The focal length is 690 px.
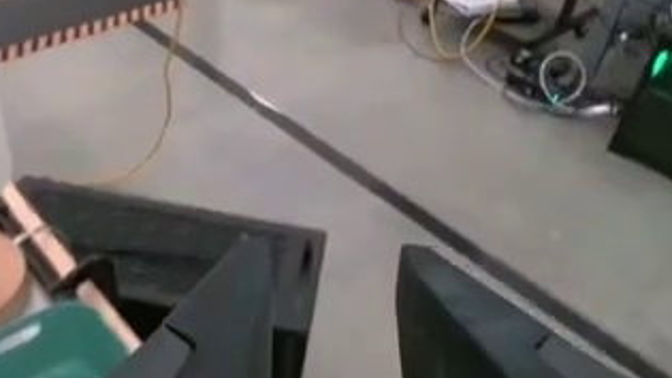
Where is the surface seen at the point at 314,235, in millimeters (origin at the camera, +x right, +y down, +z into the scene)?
(-42, 84, 1260)

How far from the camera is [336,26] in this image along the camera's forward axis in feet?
10.693

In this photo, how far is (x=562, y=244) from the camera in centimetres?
223.8

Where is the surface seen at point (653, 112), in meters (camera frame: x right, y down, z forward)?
(1.118, -0.276, 2.541)

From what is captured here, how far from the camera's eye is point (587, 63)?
294.1 cm

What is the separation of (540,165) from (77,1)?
7.020ft

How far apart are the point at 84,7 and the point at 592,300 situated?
2.412 metres

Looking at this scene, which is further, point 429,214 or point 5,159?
point 429,214

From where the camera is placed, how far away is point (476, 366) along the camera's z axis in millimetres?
75

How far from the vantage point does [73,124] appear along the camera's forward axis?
7.842ft

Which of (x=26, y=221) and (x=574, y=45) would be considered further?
(x=574, y=45)

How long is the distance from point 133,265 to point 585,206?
1.715m

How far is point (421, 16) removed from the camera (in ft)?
11.366

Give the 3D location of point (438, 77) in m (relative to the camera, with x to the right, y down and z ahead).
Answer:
(0.433, -0.482, 3.015)

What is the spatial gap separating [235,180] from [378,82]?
907mm

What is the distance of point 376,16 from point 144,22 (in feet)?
3.709

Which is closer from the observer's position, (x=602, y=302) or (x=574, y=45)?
(x=602, y=302)

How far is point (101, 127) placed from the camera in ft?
7.892

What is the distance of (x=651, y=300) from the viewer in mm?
2073

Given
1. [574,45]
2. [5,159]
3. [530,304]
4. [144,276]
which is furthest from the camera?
[574,45]

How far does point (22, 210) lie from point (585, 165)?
7.199ft

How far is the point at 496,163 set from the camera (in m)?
2.562

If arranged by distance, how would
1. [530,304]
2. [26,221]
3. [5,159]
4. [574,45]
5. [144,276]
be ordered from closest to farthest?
[5,159] < [26,221] < [144,276] < [530,304] < [574,45]
